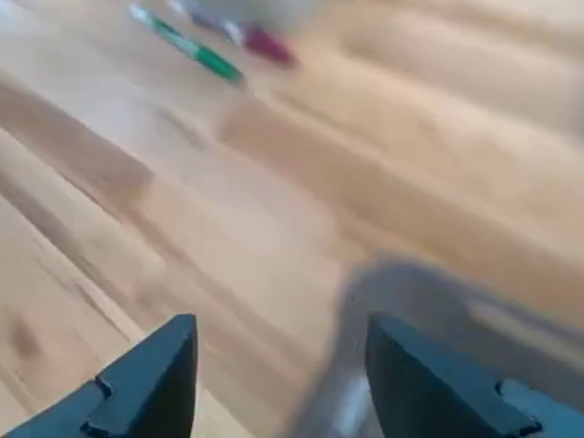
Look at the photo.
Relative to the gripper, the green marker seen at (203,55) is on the left.
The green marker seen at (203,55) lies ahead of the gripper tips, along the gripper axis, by 316 mm.
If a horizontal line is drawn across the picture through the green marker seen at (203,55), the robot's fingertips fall below it.
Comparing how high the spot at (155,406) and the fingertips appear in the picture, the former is lower.
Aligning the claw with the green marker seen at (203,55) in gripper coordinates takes 38 mm left and 55 mm up.
